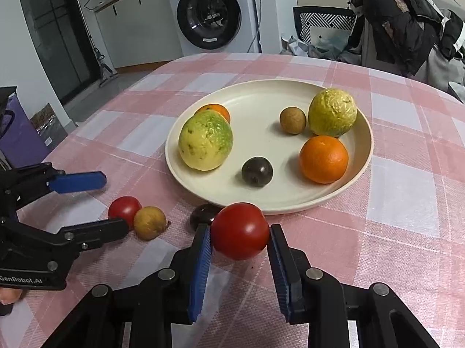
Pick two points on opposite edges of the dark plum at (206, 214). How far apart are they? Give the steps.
Physical size ≈ 2.7 cm
Edge pixels: (189, 222), (222, 207)
Apparent size = √((222 - 189)² + (222 - 207)²) = 36 px
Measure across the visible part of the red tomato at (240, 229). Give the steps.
Physical size ≈ 3.1 cm
Edge pixels: (240, 202), (240, 259)
Apparent size = 259 - 202 = 57 px
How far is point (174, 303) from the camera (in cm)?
6.6
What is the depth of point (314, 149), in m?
0.166
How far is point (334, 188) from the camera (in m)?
0.165
